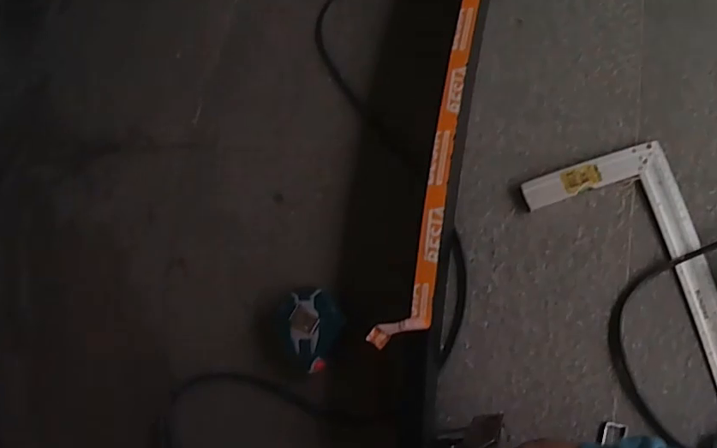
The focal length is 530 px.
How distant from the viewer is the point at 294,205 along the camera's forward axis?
671mm

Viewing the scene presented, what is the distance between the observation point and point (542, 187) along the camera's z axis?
570mm

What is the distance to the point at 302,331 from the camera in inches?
23.31

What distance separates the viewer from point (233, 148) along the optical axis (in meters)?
0.721

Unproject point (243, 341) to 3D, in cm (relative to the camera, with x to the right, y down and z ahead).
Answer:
(-14.9, 13.7, 64.2)

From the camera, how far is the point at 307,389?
23.40 inches

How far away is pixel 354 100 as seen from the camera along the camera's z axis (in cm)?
67.4

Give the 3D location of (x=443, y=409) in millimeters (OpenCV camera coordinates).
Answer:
(92, 208, 561)

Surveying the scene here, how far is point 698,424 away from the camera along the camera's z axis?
1.533ft

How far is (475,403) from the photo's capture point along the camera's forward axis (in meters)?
0.550

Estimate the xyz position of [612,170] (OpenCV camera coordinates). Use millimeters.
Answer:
(282, -68, 548)

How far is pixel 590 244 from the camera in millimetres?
551
